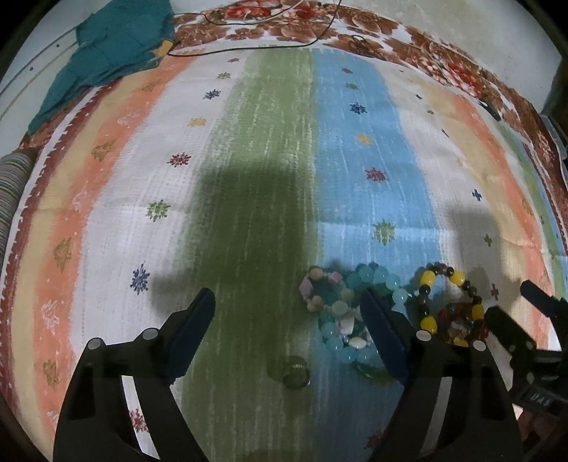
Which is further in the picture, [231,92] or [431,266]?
[231,92]

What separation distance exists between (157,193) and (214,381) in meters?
0.156

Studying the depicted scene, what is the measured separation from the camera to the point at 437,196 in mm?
185

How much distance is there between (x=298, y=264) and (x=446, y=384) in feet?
0.565

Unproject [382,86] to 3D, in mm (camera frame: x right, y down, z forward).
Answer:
(154, -241, 271)

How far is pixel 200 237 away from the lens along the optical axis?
15.4 cm

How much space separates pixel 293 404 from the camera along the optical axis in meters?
0.112

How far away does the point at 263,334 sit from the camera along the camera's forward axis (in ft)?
0.431

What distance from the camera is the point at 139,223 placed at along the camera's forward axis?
0.152 metres

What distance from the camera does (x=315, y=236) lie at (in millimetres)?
163

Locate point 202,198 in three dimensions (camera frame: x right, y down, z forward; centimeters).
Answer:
(-7.0, -2.9, 16.7)

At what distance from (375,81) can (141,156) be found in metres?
0.361

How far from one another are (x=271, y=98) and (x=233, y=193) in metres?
0.144

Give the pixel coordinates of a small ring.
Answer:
(295, 371)

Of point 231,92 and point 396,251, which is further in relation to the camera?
point 231,92

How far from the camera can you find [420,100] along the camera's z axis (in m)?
0.274

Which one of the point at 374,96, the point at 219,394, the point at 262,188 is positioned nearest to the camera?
the point at 219,394

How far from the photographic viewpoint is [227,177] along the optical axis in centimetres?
17.8
